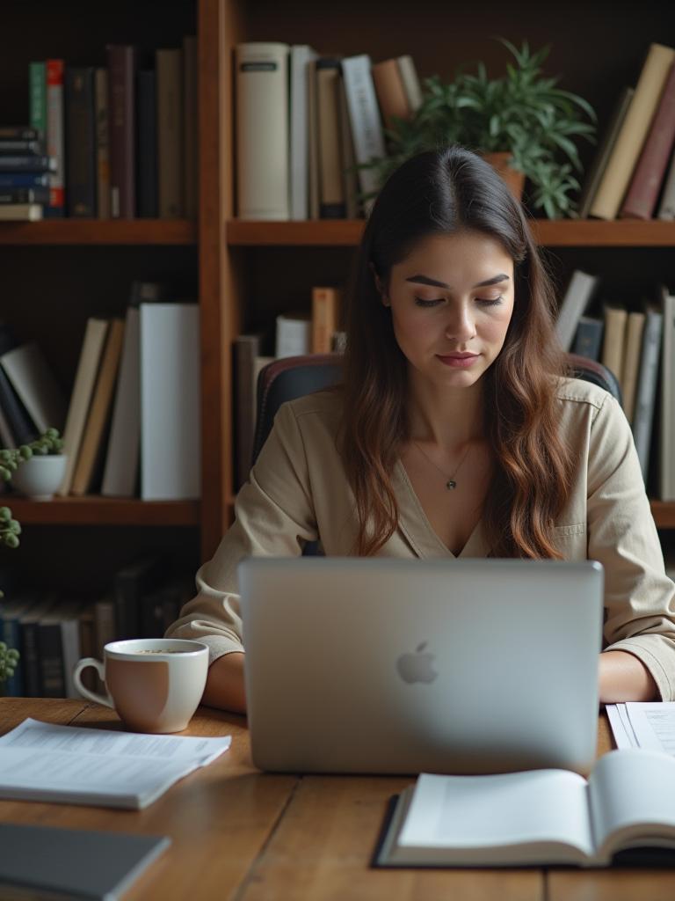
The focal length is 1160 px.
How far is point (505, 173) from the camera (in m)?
2.154
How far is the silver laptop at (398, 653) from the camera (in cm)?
98.4
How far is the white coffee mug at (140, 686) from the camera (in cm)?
114.5
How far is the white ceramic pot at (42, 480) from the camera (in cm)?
234.6
